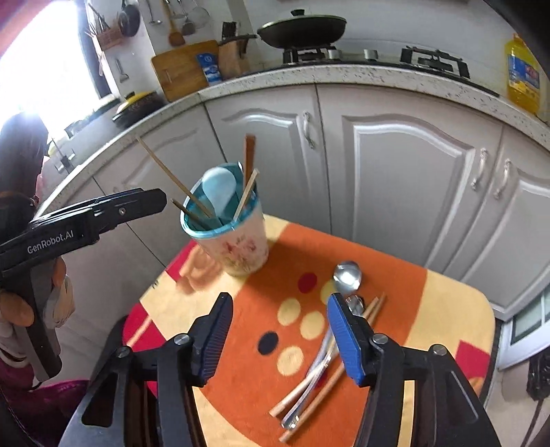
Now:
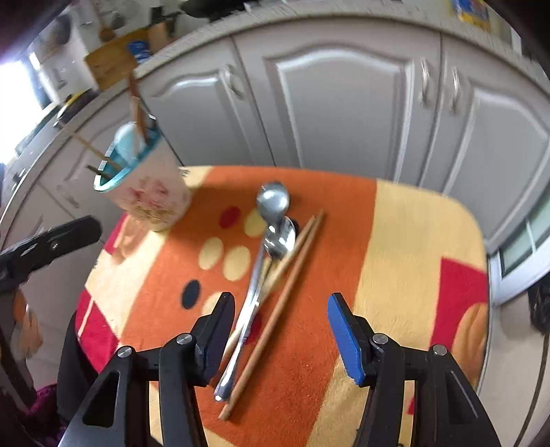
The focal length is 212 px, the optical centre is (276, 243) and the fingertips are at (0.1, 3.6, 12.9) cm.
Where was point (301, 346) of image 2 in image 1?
[355, 397]
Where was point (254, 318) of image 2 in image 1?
[323, 372]
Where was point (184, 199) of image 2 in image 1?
[265, 254]
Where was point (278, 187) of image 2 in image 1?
[354, 266]
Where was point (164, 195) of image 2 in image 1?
[252, 250]
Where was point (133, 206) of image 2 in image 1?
[222, 255]
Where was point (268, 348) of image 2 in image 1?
[330, 394]
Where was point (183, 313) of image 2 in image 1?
[259, 358]
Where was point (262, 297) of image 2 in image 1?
[331, 357]
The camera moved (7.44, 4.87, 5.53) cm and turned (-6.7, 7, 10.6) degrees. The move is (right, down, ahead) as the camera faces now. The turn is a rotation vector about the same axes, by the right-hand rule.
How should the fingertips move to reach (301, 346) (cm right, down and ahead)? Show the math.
Same point in image 1: (355, 397)
Lens distortion: too large to triangulate
Depth by eye ≈ 16.9 cm
Right of the camera ≈ 2.1 cm
Down from the camera ≈ 8.9 cm
Offset = (right, down, depth) - fingertips = (2.1, 8.9, 16.9) - (0.1, 3.6, 12.9) = (2.0, 5.3, 4.0) cm
Between the fingers? no
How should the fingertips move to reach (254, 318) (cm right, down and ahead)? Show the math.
Same point in image 1: (323, 372)
Lens distortion: too large to triangulate
Depth by eye ≈ 19.0 cm
Right of the camera ≈ -2.0 cm
Down from the camera ≈ 7.0 cm
Offset = (right, down, depth) - fingertips = (-2.0, 7.0, 19.0) - (0.1, 3.6, 12.9) = (-2.1, 3.4, 6.1) cm
Between the fingers? no
